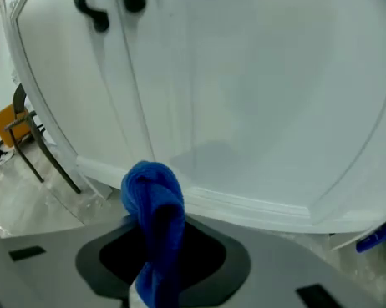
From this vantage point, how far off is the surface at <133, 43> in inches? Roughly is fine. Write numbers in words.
three inches
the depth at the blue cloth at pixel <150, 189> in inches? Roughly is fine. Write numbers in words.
three inches
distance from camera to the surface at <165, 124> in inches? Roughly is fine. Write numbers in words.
five inches
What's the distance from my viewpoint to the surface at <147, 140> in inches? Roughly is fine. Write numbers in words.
six inches
